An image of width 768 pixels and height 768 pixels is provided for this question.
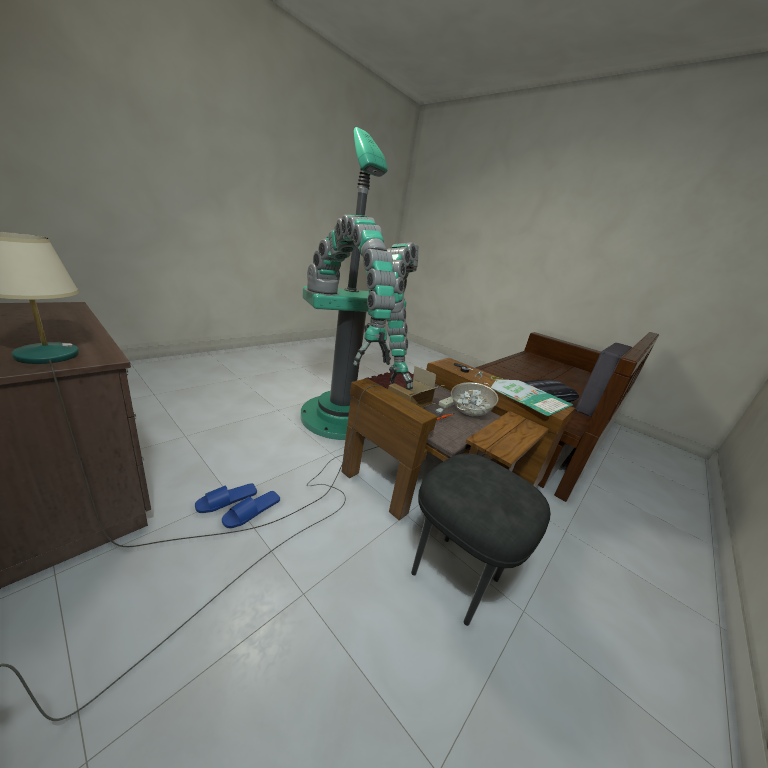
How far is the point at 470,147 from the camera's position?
3310 millimetres

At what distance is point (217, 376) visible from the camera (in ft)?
8.267

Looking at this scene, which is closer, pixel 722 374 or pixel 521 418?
pixel 521 418

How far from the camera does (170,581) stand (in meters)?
1.098

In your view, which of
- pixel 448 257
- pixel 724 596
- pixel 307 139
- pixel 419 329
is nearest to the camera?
pixel 724 596

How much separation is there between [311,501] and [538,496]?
0.983 meters

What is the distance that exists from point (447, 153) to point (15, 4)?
10.549 feet

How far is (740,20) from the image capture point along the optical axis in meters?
1.805

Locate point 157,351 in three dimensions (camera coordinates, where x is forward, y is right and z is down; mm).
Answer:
(2640, -1866, -268)

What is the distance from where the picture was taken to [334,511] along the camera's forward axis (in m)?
1.485

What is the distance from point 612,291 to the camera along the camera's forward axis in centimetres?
275.1

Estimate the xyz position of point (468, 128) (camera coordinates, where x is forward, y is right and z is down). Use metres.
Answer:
(3.286, 0.866, -2.620)

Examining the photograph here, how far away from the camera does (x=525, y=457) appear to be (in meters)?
1.676

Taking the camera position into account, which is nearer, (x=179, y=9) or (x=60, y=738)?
(x=60, y=738)

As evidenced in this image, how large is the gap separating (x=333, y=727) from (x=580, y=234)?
11.517ft

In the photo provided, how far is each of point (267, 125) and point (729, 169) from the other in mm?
3382

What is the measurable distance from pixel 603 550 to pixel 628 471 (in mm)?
947

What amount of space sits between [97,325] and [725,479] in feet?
11.476

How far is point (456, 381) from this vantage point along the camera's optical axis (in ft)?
6.086

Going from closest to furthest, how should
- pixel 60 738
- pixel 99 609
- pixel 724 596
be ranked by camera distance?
pixel 60 738 → pixel 99 609 → pixel 724 596

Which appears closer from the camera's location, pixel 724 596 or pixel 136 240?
pixel 724 596

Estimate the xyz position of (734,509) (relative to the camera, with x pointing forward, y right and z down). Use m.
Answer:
(1.732, 1.894, 0.678)

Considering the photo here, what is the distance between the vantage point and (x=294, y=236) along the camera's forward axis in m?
3.116
